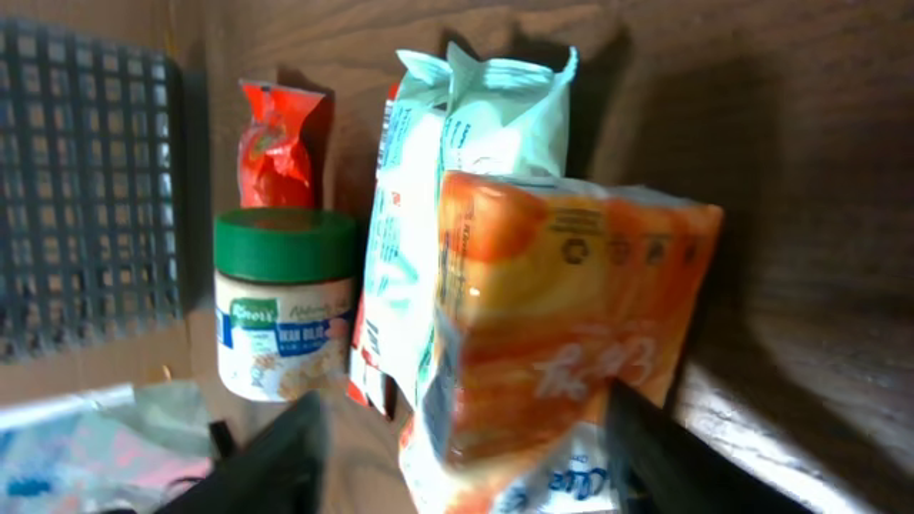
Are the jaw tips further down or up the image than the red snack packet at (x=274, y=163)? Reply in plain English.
The jaw tips are further down in the image.
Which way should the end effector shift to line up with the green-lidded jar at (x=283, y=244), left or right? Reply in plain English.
In this image, the green-lidded jar at (x=283, y=244) sits on the gripper's left.
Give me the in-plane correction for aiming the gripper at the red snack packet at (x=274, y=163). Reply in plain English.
Relative to where the gripper currently aims, the red snack packet at (x=274, y=163) lies 4.0 inches to the left and 0.4 inches up.
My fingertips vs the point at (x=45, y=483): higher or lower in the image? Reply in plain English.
The fingertips are higher in the image.
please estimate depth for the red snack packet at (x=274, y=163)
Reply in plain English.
Relative to the camera, the red snack packet at (x=274, y=163) sits at a depth of 10.4 inches.
